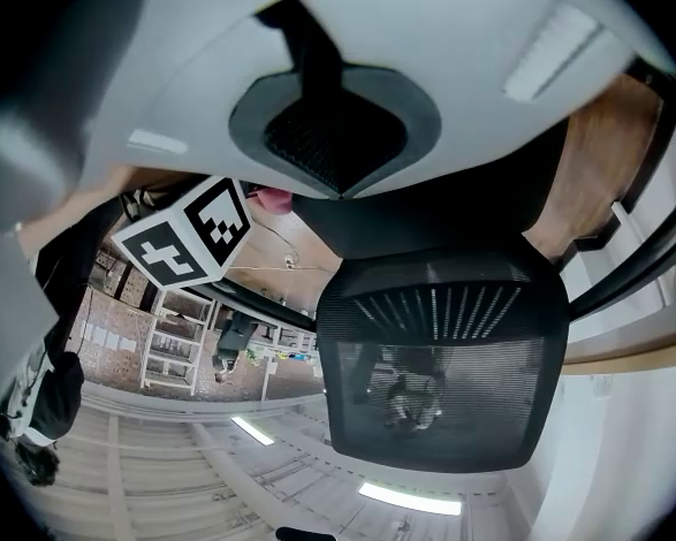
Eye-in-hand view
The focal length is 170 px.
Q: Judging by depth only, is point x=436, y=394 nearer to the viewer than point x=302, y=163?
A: No.
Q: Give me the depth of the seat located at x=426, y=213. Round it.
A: Approximately 0.30 m.
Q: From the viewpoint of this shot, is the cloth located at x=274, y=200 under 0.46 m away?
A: Yes.
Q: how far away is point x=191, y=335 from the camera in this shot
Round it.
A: About 2.97 m from the camera.
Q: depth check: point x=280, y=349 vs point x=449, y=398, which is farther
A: It would be point x=280, y=349.
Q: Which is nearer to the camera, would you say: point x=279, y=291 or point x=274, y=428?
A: Should be point x=279, y=291.
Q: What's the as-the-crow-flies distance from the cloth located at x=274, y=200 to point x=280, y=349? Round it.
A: About 2.63 m.
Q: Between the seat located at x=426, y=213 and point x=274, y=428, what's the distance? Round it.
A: Around 5.03 m, point to point.
